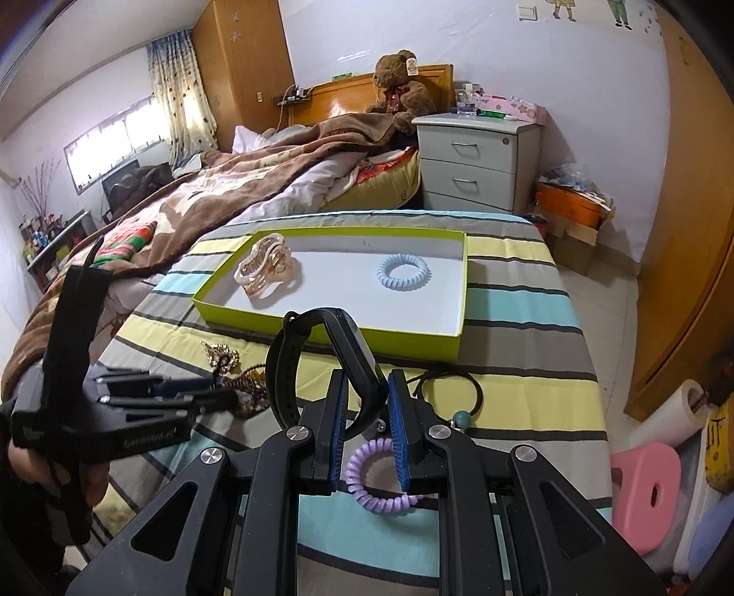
How far is the spot at 401,201 from where the picture was taken?

That's 1.023 meters.

The spot at 525,273 nearer to the lens than the spot at 558,441? Reply YES or NO.

NO.

Which sits in front relative to the camera, the spot at 175,429 or the spot at 290,473?

The spot at 290,473 is nearer the lens.

